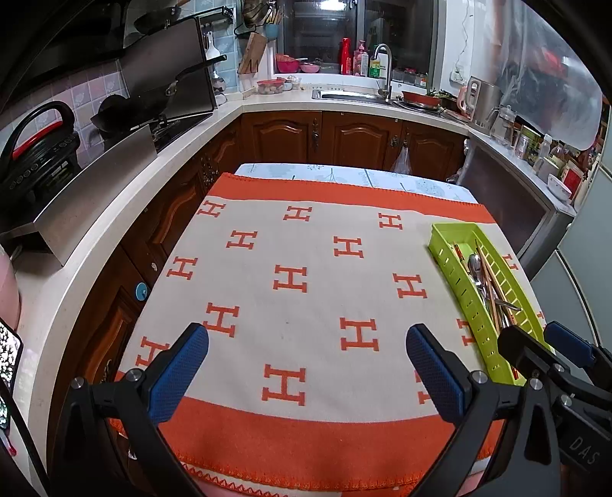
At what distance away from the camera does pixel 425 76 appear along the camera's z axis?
1.050 meters

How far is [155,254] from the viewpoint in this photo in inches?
17.21

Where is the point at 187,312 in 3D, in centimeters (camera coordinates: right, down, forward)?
(-15.9, 7.2, 28.6)

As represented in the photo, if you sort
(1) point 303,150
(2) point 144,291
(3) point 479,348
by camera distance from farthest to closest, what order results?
(1) point 303,150
(2) point 144,291
(3) point 479,348

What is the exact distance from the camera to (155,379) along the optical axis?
0.063m

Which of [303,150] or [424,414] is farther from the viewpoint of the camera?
[303,150]

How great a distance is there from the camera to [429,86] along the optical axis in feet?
3.540

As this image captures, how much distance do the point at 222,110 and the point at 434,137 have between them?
96.0 cm

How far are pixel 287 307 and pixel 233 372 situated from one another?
0.108m

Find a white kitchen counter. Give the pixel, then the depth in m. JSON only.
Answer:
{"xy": [126, 198], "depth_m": 0.327}

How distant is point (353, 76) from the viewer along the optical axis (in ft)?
3.654

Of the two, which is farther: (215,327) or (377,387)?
(215,327)

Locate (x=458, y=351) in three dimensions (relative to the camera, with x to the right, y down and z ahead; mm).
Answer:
(203, 122, 246)

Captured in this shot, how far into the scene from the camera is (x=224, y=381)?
22.8 cm

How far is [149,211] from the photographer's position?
1.303 feet

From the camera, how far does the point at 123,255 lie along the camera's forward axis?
1.082ft

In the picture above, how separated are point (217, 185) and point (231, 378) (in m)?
0.404

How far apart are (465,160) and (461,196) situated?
0.605 metres
